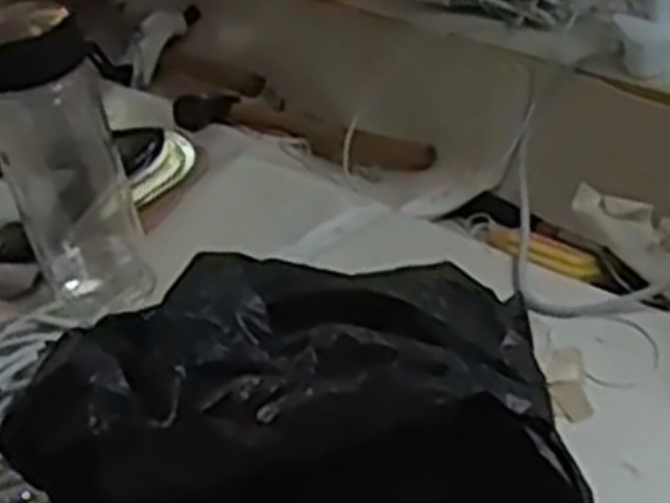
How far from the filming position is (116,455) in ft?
1.56

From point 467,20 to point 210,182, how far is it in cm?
27.8

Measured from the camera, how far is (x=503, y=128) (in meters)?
0.99

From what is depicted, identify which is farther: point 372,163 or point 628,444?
point 372,163

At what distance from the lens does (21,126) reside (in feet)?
2.75

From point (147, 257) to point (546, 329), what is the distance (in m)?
0.33

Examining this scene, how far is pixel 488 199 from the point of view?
97.1cm

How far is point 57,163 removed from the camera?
2.956 ft

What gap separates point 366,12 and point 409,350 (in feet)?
2.27

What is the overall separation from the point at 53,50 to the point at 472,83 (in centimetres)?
39.1

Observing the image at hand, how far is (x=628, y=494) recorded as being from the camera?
1.979 feet

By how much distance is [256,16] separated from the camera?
1249mm

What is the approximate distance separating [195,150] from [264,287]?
20.12 inches

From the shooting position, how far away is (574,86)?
891mm

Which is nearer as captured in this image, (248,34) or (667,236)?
(667,236)

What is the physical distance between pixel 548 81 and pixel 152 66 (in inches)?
22.84

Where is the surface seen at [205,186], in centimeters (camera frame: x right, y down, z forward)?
(-11.4, -5.8, 101.3)

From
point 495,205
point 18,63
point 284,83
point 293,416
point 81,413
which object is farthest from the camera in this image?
point 284,83

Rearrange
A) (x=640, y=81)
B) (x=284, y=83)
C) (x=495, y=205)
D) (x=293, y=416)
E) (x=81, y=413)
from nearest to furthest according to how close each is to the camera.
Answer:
(x=293, y=416) → (x=81, y=413) → (x=640, y=81) → (x=495, y=205) → (x=284, y=83)

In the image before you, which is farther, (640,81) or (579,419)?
(640,81)

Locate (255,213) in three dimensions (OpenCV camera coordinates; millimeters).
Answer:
(-68, -32, 976)

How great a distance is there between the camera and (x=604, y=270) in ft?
2.75

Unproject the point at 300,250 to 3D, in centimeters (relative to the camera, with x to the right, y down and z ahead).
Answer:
(-2.7, -0.1, 90.5)
